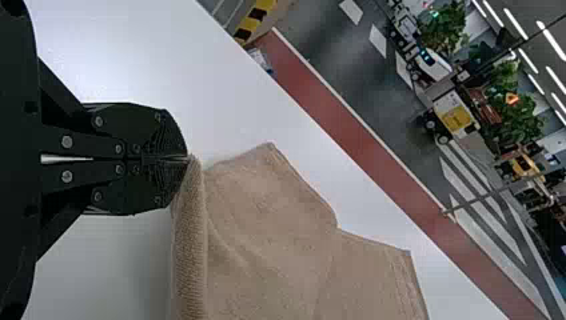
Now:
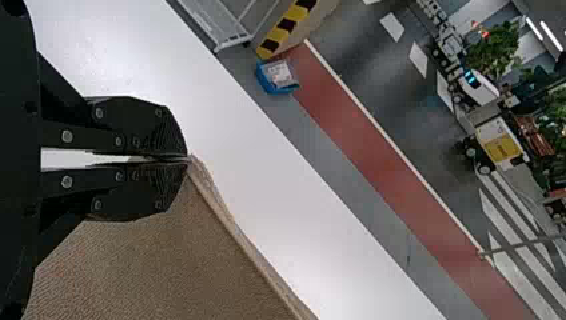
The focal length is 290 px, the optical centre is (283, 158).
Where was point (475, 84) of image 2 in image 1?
[431, 62]
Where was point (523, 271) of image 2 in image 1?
[479, 223]
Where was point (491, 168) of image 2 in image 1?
[449, 138]
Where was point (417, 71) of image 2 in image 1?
[377, 52]
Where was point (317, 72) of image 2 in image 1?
[287, 58]
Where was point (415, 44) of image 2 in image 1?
[374, 26]
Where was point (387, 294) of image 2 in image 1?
[376, 204]
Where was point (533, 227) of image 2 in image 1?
[486, 186]
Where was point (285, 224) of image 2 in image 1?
[307, 157]
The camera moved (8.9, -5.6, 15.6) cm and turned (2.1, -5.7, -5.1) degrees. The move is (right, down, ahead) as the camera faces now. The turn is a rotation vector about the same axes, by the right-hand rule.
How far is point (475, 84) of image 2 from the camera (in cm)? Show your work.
Same point in image 1: (431, 62)
Lens distortion: small
Without the rotation = (431, 62) rotated by (-2.1, 5.7, 5.1) degrees = (476, 84)
Shift in x = 476 − 475 = 1 px, too small to triangulate
Estimated depth ≈ 601.9 cm
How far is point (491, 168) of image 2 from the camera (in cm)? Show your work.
Same point in image 1: (449, 138)
Lens distortion: small
Without the rotation = (449, 138) rotated by (-2.1, 5.7, 5.1) degrees = (490, 165)
Shift in y = 165 − 168 = -3 px, too small to triangulate
Estimated depth ≈ 458.8 cm
